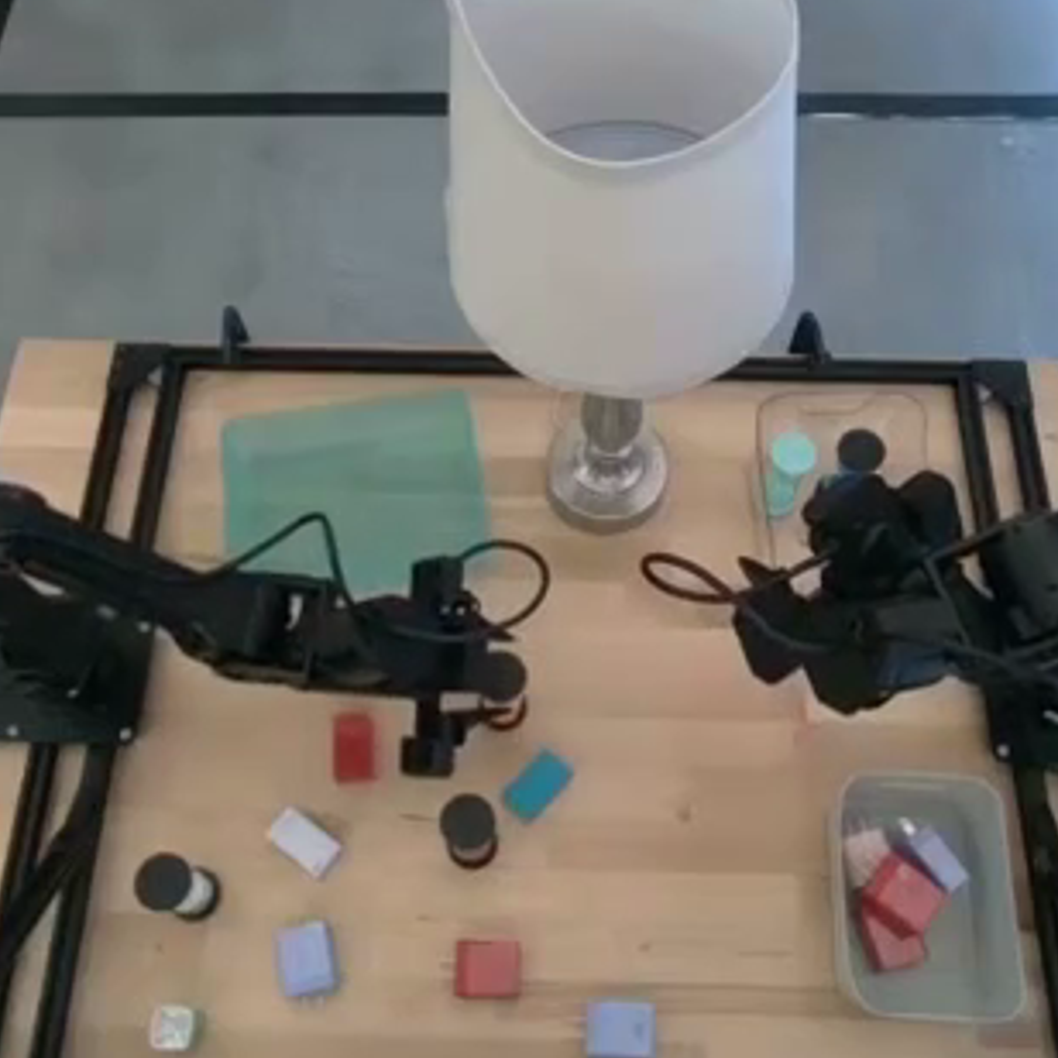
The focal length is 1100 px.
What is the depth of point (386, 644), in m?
0.775
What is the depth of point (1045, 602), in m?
0.590
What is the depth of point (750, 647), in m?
0.723
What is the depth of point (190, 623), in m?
0.766
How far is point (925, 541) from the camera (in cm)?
75.5
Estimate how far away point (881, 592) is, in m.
0.687
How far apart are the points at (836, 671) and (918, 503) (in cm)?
17.8
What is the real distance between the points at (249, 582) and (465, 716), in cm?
21.5
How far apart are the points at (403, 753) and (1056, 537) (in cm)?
53.1
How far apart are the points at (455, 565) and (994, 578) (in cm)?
43.9
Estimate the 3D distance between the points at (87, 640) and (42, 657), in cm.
4.3
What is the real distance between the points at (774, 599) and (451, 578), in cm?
29.4
